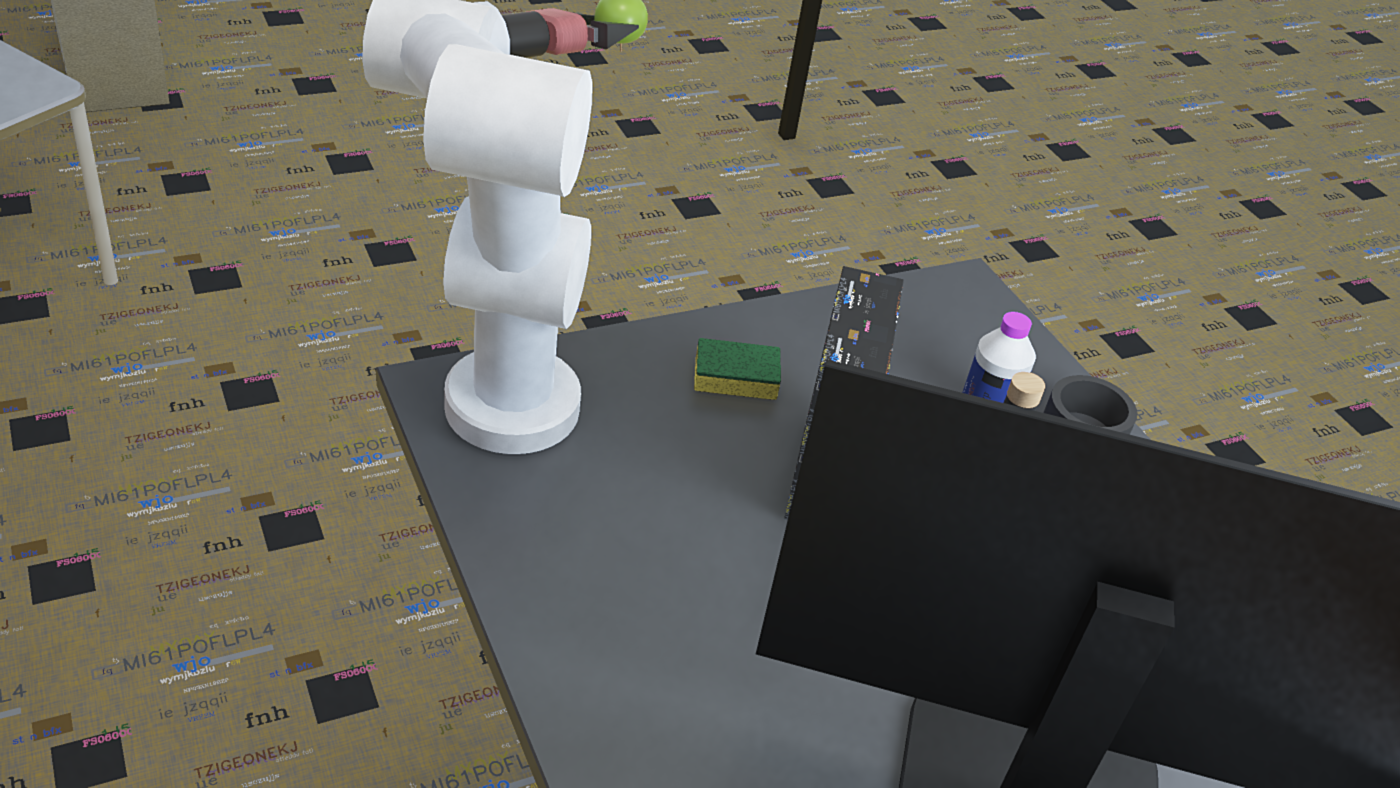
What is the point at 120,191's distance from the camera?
10.466 ft

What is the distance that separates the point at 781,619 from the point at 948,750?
8.59 inches

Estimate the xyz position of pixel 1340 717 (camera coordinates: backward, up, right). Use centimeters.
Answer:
(-102.8, -24.0, 47.6)

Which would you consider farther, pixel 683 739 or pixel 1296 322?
pixel 1296 322

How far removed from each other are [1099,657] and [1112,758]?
0.822 feet

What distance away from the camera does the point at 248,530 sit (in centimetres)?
248.1

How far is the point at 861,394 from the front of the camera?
3.094 feet

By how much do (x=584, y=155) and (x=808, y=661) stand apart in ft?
8.486

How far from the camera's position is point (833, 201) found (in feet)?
11.589

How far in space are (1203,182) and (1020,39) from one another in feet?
2.778

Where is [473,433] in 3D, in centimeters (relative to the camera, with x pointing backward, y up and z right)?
(-140.5, -4.0, -23.0)

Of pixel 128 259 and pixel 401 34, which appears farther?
pixel 128 259

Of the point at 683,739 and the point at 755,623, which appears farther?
the point at 755,623

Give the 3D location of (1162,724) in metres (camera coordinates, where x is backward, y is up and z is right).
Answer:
(-1.078, -0.258, 0.360)

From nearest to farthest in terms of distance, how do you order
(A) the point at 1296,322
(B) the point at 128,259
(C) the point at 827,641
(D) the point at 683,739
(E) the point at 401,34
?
(C) the point at 827,641 < (D) the point at 683,739 < (E) the point at 401,34 < (B) the point at 128,259 < (A) the point at 1296,322

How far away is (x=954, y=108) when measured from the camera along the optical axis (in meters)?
3.980

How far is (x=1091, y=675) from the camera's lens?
1024mm

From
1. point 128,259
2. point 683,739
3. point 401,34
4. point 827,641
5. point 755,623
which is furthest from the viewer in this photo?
point 128,259

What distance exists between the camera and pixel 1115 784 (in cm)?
119.4

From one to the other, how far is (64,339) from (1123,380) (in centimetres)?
226.6

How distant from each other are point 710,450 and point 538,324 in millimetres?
238

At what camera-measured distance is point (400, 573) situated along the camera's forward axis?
2.450 meters

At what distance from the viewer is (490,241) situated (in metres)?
1.258
